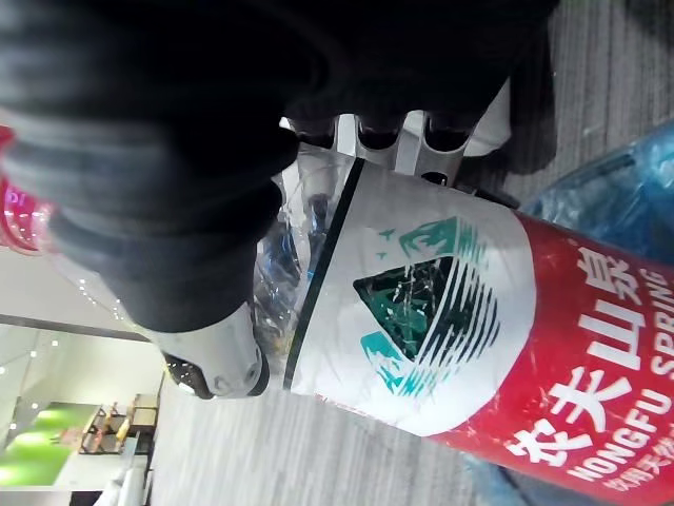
farther target (point column 539, row 181, point column 407, row 67) = point column 539, row 181
depth to point column 264, row 224 (cm) = 6.0
depth to point column 314, row 185 (cm) = 8.5
